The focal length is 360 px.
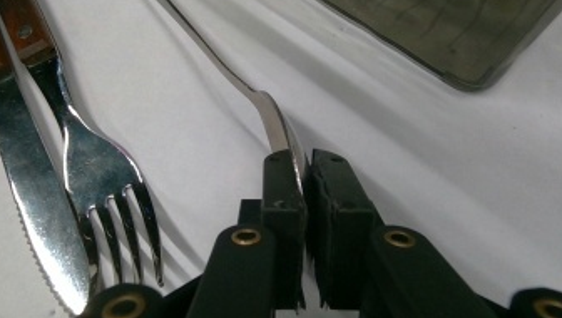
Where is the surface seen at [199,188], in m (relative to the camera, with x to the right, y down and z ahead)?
(-0.026, 0.009, 0.115)

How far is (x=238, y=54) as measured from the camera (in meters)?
0.135

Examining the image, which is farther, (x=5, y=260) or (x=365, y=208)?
(x=5, y=260)

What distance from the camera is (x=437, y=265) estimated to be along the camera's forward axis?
63mm

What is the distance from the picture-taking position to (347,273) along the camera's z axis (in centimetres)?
7.5

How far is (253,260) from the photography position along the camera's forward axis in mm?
63

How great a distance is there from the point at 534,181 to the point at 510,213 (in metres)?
0.013

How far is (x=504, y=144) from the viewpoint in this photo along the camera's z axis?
0.380ft

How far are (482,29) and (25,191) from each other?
6.50 inches

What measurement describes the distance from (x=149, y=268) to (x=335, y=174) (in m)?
0.063

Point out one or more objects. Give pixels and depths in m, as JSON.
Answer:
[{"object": "slim all-metal utensil", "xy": [229, 77], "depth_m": 0.131}]

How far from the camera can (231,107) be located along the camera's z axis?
4.95 inches

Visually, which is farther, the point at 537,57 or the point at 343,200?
the point at 537,57

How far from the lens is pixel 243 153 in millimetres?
119

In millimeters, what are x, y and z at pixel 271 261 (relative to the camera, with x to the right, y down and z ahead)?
(-2, 18, 63)

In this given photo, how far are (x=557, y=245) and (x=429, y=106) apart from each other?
0.053m

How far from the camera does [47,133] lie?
0.412 feet

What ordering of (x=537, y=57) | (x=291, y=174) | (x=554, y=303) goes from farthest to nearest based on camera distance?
(x=537, y=57) → (x=291, y=174) → (x=554, y=303)
